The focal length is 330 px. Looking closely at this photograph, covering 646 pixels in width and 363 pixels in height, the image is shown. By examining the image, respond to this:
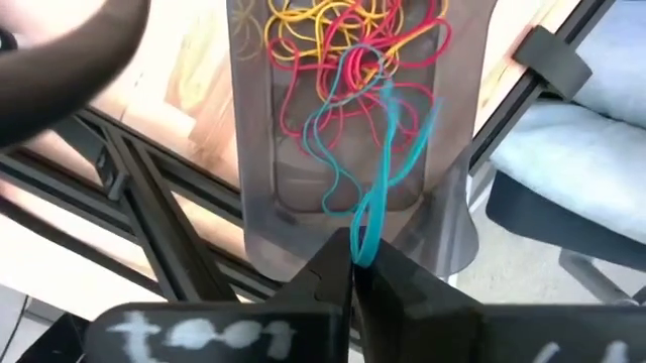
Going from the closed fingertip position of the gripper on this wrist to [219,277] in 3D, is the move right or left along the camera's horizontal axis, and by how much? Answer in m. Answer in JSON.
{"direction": "left", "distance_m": 0.061}

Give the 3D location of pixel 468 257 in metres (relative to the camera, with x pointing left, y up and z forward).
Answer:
(-0.090, -0.046, 0.204)

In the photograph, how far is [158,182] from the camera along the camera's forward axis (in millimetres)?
199

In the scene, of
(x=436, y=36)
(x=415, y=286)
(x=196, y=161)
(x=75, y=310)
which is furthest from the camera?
(x=75, y=310)

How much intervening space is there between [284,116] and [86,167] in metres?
0.15

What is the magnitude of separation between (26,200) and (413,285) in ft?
1.03

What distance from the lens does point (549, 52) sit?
23.1cm

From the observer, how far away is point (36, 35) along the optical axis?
21.8 centimetres

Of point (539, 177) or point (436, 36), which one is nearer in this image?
point (436, 36)

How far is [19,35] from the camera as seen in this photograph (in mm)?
217

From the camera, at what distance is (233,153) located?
0.25 m

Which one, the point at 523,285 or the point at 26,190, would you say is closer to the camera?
the point at 26,190

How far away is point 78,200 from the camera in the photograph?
239mm

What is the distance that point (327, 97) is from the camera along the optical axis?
0.778 ft

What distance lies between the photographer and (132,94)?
0.765ft

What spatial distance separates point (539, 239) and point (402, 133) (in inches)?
21.95

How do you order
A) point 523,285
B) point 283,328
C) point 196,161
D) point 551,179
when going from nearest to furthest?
point 283,328 < point 196,161 < point 551,179 < point 523,285

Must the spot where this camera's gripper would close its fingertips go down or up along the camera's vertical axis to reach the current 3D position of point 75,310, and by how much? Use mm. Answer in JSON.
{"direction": "down", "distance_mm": 92}

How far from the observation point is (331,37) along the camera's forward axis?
22.2 cm

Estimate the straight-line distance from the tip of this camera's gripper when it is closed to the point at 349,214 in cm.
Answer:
16.2

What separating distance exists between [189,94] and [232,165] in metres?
0.06

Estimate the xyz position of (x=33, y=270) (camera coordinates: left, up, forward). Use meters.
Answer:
(0.244, -0.072, 0.272)

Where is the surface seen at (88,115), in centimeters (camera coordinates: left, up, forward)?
(16.3, 4.8, 22.3)

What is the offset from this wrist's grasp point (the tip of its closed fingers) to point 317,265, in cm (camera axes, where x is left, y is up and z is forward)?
(1.2, 0.0, -3.3)

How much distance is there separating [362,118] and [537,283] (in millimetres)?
1425

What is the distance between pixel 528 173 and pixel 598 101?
151mm
